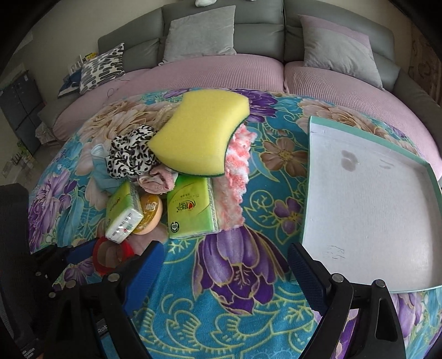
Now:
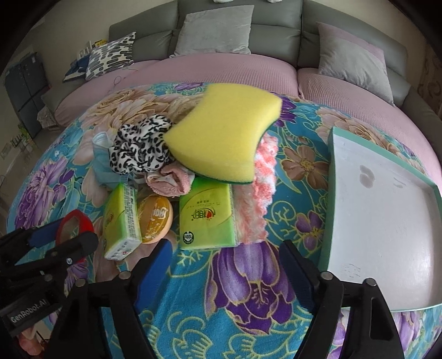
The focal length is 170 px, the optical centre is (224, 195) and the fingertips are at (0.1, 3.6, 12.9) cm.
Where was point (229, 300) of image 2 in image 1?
[214, 282]
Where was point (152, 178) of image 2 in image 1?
[143, 179]
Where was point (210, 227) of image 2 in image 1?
[192, 216]
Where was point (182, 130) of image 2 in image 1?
[162, 136]
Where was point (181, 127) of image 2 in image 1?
[161, 134]
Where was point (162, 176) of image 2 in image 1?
[151, 177]
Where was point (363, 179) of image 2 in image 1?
[345, 163]
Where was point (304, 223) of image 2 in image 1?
[281, 209]
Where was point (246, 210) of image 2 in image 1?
[224, 199]
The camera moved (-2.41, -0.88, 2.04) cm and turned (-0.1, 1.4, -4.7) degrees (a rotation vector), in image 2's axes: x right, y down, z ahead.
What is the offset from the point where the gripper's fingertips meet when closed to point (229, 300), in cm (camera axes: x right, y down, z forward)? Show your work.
Match in image 1: (214, 282)
Lens distortion: too large to triangulate
Depth: about 12.3 cm
Right of the camera: about 0.5 cm
Down from the camera: about 8.8 cm
From the fingertips = (right, down, depth) - fingertips = (0.5, 8.8, 12.3) - (0.1, 3.6, 12.9) = (0.4, 5.2, -0.6) cm
Would the fingertips close on that exact spot? no
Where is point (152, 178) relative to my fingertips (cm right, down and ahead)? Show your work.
Match in image 1: (143, 179)
Lens distortion: too large to triangulate
Depth: about 15.3 cm
Right of the camera: about -6.9 cm
Down from the camera: about -1.6 cm
From the fingertips = (right, down, depth) - fingertips = (-6.9, -1.6, 15.3) - (0.1, 3.6, 12.9) = (-7.0, -5.2, 2.4) cm
Would the fingertips close on that exact spot? no
